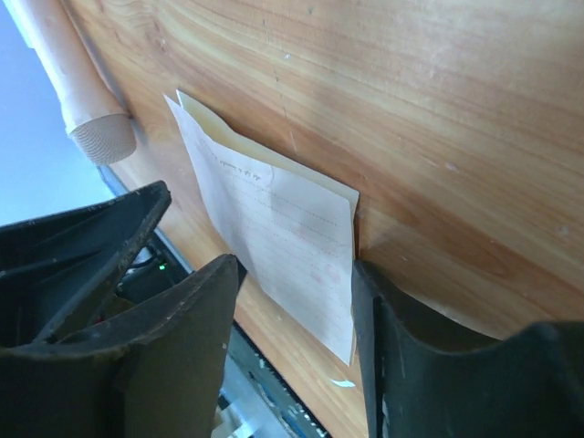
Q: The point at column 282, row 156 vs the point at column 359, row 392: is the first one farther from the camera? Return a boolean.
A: false
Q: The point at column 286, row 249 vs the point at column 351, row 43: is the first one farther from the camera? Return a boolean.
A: true
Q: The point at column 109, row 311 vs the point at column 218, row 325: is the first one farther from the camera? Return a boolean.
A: true
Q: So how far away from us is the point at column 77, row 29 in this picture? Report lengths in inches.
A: 13.1
